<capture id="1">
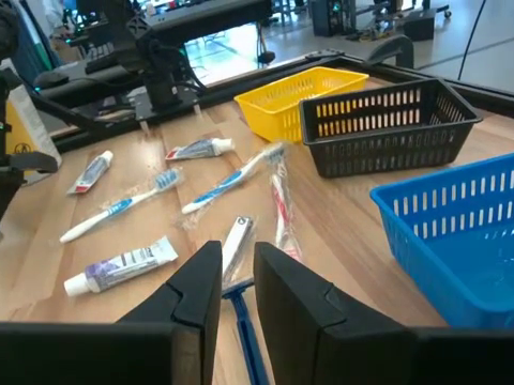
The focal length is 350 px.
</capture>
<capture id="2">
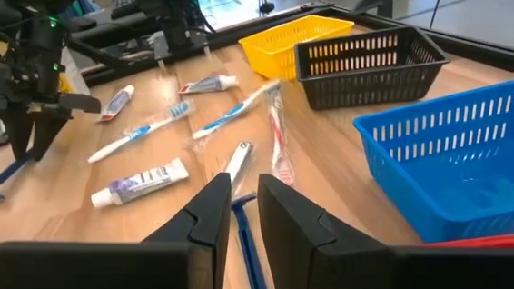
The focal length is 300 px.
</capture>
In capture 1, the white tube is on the left.
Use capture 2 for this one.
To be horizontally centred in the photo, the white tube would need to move right.
